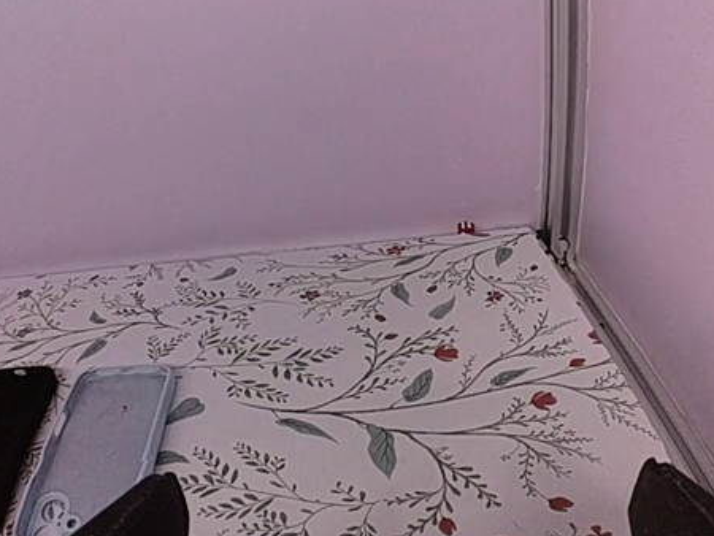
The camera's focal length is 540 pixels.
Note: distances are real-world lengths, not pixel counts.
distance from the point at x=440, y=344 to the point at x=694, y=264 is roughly 17.5 cm
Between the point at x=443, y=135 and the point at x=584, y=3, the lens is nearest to the point at x=584, y=3.
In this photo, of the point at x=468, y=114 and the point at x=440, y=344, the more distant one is the point at x=468, y=114.
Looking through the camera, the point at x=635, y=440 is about 26.1 cm away.
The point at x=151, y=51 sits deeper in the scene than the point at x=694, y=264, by 13.8 cm.
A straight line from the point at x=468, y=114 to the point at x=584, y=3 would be 14.5 cm long.
